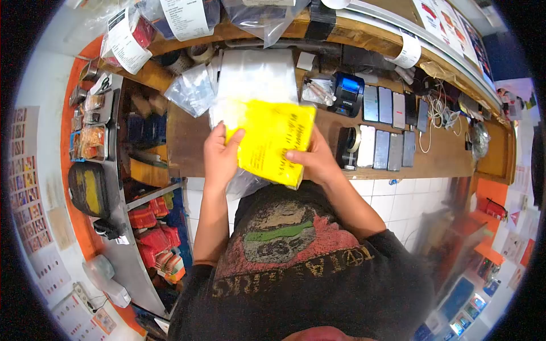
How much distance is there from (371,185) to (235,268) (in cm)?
155.3

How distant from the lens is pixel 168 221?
137.5 cm

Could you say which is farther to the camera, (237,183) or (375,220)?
(237,183)

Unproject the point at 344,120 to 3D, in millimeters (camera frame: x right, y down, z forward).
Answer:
(262, -181, 639)

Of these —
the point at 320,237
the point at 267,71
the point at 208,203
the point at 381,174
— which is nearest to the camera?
the point at 320,237

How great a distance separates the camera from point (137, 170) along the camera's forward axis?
1.11m

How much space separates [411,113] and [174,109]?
1056 mm

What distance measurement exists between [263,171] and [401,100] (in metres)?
0.72

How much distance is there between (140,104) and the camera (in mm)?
1006

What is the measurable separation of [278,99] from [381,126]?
0.43 m

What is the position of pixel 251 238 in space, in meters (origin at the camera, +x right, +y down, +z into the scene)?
(-0.045, 0.126, 0.287)

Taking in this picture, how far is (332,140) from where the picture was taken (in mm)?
633

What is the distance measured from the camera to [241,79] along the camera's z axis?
1.870ft

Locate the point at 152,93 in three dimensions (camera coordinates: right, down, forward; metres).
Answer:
(-0.982, -0.572, 1.026)

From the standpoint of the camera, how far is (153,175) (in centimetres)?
117.8

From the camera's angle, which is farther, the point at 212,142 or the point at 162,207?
the point at 162,207

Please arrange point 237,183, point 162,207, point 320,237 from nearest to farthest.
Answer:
point 320,237
point 237,183
point 162,207

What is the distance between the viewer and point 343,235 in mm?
252

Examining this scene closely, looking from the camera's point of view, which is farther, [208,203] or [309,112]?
[208,203]

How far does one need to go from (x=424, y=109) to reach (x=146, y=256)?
2.09 m

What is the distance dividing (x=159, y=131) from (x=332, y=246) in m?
1.46

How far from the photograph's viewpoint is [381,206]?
5.125ft

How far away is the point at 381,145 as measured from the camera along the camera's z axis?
24.94 inches
